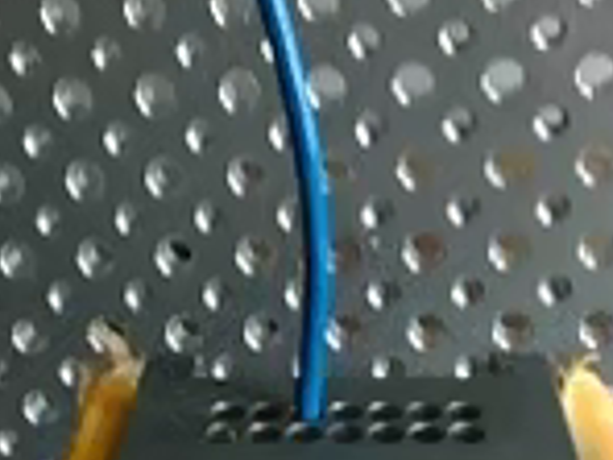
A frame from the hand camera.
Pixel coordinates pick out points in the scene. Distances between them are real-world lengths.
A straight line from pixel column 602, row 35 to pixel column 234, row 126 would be 8.5 centimeters long.
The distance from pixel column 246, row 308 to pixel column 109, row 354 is 3.8 centimeters.
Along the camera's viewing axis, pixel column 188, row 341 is 30.8 centimeters out.
